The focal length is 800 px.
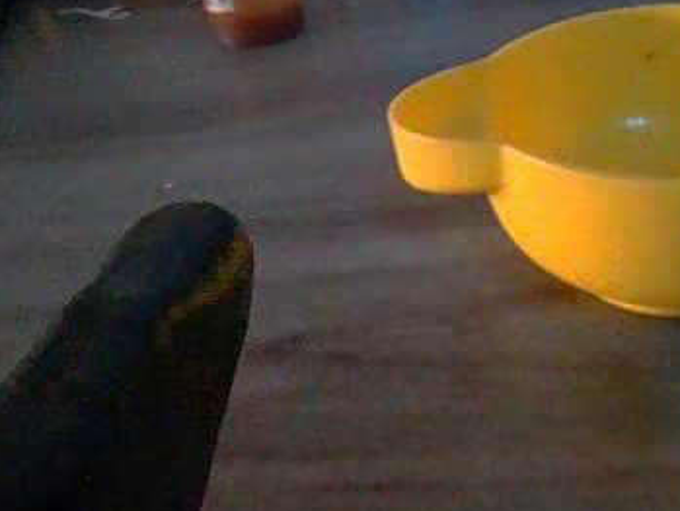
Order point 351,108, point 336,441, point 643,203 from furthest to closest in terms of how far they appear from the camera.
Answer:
point 351,108, point 336,441, point 643,203

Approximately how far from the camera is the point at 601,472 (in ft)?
0.54

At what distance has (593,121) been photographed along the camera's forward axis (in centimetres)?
22.7

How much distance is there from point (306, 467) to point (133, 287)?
115 mm

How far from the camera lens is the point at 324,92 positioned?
35.7cm

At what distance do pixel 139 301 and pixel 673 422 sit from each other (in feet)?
0.43

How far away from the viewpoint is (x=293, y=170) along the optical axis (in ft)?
0.99

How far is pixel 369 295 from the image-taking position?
0.23m

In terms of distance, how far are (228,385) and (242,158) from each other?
8.96 inches

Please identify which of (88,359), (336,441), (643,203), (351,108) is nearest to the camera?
(88,359)

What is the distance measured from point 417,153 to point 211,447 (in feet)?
0.35

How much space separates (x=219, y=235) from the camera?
9.4cm

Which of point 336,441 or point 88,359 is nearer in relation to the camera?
point 88,359

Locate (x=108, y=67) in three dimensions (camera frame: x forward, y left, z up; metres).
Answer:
(0.443, 0.123, 0.101)

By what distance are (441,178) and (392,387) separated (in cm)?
5.4

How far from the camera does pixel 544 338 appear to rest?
19.9 cm

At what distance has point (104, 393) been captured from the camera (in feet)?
0.23

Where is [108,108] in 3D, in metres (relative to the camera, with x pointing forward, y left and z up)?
(0.394, 0.109, 0.070)

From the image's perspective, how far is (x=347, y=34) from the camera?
41.6 centimetres

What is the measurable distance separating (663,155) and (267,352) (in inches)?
4.98

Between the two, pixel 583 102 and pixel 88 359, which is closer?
pixel 88 359

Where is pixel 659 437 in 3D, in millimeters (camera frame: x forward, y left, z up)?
(166, -69, -39)
